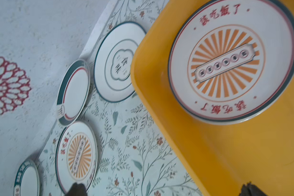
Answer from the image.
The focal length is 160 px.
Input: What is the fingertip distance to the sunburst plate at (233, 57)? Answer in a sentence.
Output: The gap from the gripper tips to the sunburst plate at (233, 57) is around 0.196 m.
